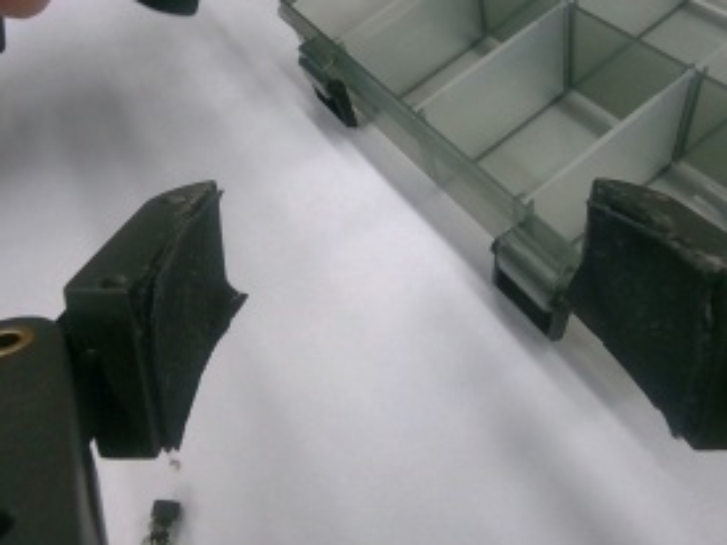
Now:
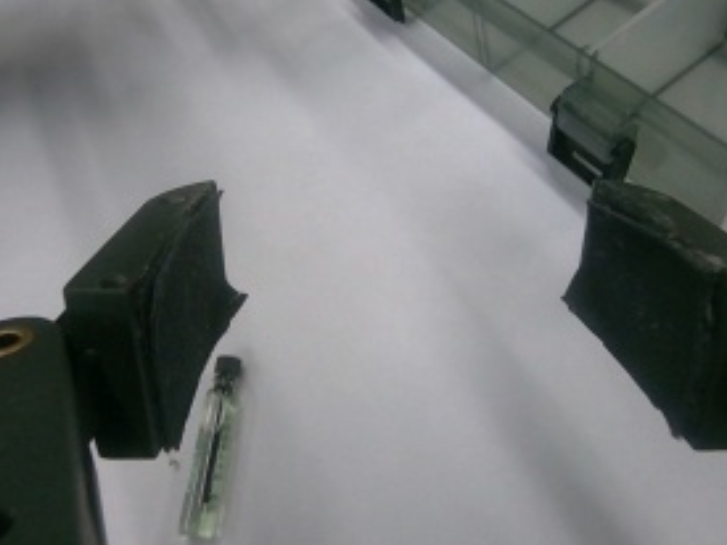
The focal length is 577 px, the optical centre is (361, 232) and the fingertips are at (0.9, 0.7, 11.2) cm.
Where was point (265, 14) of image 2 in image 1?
[226, 108]
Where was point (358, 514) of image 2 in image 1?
out of view
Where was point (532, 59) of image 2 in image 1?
[474, 193]
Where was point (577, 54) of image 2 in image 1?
[513, 201]
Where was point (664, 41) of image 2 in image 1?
[613, 169]
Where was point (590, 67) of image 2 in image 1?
[526, 215]
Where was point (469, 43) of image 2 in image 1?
[417, 157]
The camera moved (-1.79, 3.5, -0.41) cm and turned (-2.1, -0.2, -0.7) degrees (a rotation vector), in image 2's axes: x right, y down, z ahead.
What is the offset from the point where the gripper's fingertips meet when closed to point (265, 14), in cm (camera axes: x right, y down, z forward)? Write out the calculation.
In image 1: (226, 108)
Lens distortion: small
Corrected for the turn = (226, 108) rotated by (2.1, 0.2, 0.7) degrees = (229, 84)
Disparity in y = 84 - 14 = 70 px
Pixels from centre = 84 - 232 = -148 px
Depth = (focal length * move down - pixels from centre * move ahead) / disparity = (577 * 3.5 - (-148) * (-0.41)) / 70 = (2019.5 - 60.68) / 70 = 1958.82 / 70 = 28.0 cm
Right of the camera = (x - centre x) * depth / focal length = (265 - 361) * 28.0 / 577 = -4.7 cm
Down from the camera = (y - centre y) * depth / focal length = (14 - 232) * 28.0 / 577 = -10.6 cm
Offset = (right, down, depth) - fingertips = (-4.7, -10.6, 28.0) - (0.9, 0.7, 11.2) = (-5.6, -11.3, 16.8) cm
Between the fingers? no
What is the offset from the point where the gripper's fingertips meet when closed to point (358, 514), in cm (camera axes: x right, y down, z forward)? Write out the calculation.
In image 1: out of view, so can't triangulate
Depth by eye ~ 15.4 cm
Right of the camera = (x - centre x) * depth / focal length = (358 - 361) * 15.4 / 577 = -0.1 cm
Down from the camera = (y - centre y) * depth / focal length = (514 - 232) * 15.4 / 577 = 7.5 cm
Offset = (right, down, depth) - fingertips = (-0.1, 7.5, 15.4) - (0.9, 0.7, 11.2) = (-1.0, 6.8, 4.2) cm
Between the fingers? no
